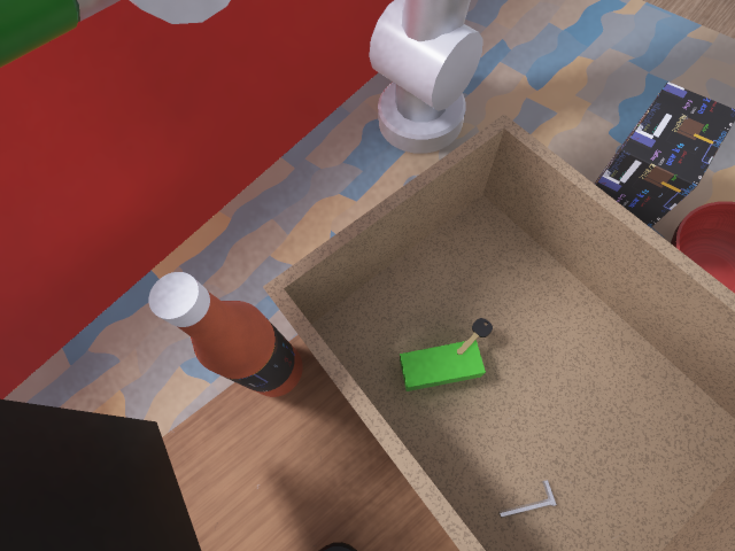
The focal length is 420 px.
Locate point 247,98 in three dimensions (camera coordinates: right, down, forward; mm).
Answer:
(-196, -290, 686)

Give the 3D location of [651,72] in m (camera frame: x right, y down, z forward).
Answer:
(0.406, -0.289, 0.599)

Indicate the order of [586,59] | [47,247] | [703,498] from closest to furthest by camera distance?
1. [703,498]
2. [47,247]
3. [586,59]

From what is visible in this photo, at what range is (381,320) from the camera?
0.476 metres

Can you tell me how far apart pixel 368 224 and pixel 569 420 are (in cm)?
28.2

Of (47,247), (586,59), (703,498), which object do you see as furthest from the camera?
(586,59)

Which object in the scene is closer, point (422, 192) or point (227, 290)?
point (422, 192)

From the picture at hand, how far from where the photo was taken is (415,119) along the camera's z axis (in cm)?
54.2

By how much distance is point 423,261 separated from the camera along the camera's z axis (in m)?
0.502

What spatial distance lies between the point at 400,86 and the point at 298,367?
0.355m

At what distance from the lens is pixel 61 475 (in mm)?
215

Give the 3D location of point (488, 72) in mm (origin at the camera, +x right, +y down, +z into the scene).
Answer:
(179, -299, 619)

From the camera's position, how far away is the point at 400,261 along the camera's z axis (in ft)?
1.653

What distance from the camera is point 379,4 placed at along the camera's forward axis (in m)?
0.787

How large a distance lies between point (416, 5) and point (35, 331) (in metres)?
0.704

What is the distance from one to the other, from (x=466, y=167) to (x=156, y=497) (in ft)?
1.282

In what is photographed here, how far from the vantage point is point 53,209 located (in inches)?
21.78

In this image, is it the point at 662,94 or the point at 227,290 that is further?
the point at 227,290

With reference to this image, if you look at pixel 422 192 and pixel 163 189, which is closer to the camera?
pixel 422 192

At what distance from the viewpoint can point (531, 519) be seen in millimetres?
391

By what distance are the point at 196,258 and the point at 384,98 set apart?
12.76 inches

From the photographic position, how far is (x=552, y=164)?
40.5cm

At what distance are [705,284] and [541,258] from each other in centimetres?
16.6
